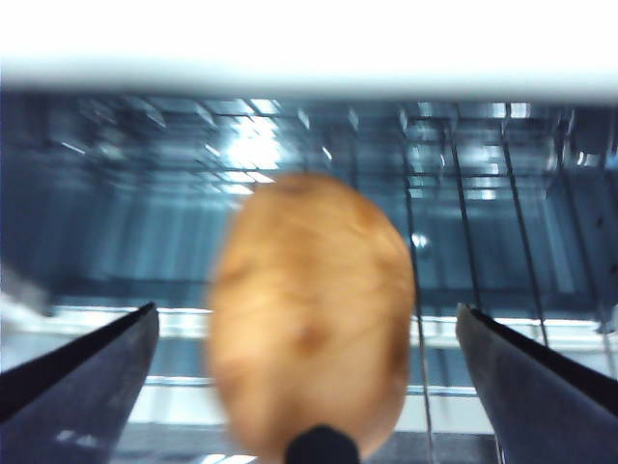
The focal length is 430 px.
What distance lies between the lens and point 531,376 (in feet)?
0.260

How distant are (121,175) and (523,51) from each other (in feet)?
0.674

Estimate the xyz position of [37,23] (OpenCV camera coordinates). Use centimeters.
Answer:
(-7.8, -5.8, 12.2)

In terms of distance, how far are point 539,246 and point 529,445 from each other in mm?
179

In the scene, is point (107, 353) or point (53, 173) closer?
point (107, 353)

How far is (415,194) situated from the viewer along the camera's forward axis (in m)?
0.246

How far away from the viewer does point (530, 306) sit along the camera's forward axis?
0.213 metres

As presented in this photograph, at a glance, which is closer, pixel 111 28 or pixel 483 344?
pixel 483 344

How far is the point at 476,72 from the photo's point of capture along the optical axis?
0.128m

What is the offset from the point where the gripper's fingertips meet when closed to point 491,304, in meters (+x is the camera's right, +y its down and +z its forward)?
(0.086, 0.011, 0.082)

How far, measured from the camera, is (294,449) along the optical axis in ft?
0.265

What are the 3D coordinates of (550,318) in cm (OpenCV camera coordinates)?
(11.1, 4.2, 20.8)

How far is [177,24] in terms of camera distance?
122mm

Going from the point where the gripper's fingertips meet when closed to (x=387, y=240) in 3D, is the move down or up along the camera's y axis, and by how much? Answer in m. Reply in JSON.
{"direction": "up", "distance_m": 0.023}

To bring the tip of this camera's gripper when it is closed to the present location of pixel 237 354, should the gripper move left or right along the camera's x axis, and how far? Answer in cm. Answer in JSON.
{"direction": "left", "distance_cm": 2.0}

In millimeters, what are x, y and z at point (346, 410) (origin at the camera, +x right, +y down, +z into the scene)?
(7, 43, 104)

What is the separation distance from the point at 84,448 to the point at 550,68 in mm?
142

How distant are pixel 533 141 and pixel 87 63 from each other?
21.9cm

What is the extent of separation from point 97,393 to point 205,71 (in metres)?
0.099

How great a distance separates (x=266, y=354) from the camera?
107 millimetres

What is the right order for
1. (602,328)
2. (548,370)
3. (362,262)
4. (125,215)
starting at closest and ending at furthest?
(548,370) → (362,262) → (602,328) → (125,215)

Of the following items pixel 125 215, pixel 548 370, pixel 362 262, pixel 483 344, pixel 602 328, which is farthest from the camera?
pixel 125 215

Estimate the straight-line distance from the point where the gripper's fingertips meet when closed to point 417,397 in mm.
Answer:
109

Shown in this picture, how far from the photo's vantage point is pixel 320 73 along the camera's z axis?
0.133 meters

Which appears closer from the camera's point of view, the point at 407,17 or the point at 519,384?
the point at 519,384

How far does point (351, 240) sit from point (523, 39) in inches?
2.82

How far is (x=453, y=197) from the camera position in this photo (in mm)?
245
